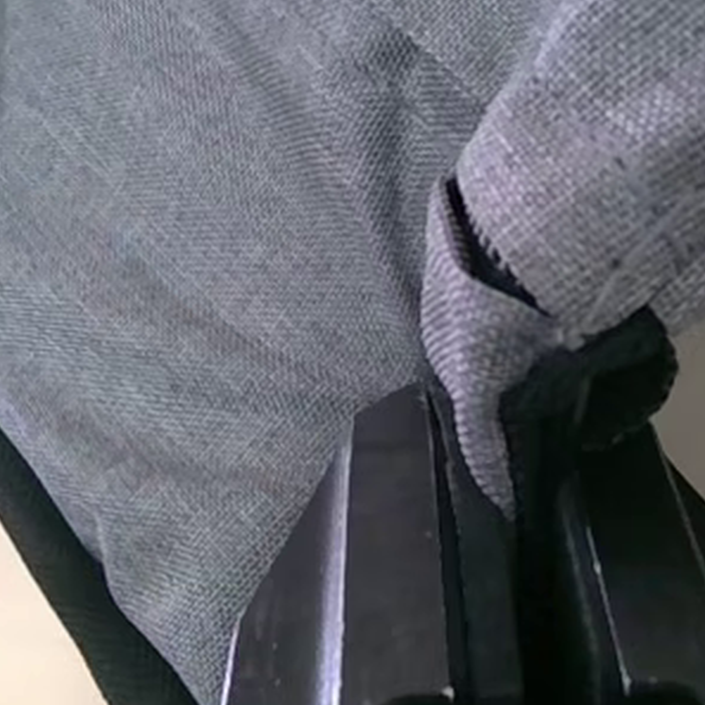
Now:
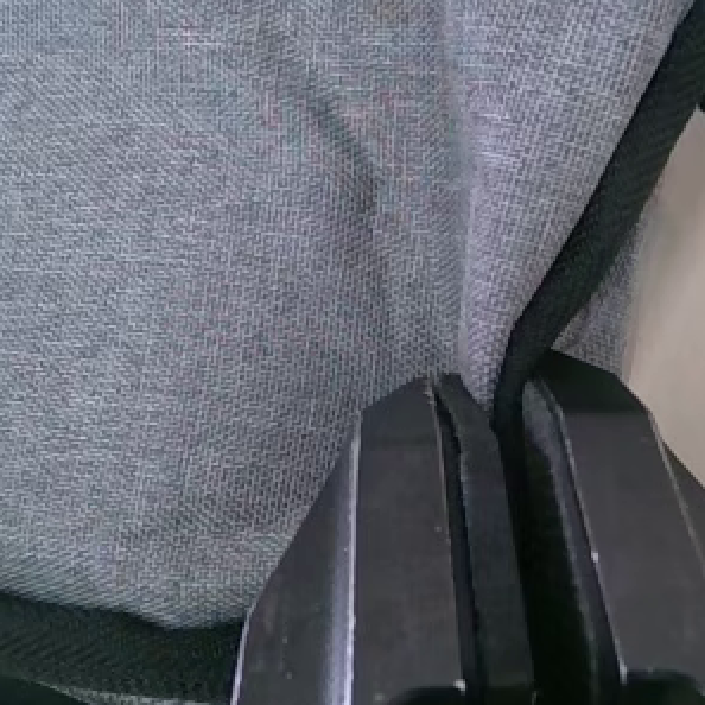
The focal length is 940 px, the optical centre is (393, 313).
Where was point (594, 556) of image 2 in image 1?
on the gripper
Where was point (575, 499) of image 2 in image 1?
on the gripper
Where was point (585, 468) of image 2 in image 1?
on the gripper
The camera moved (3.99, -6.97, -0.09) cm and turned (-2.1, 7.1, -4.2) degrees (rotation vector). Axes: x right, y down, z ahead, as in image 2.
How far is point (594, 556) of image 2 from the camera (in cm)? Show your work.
Match in image 1: it moves with the camera, so can't triangulate
Depth by eye ≈ 6.2 cm
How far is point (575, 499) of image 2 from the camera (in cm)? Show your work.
Match in image 1: it moves with the camera, so can't triangulate
Depth by eye ≈ 6.7 cm
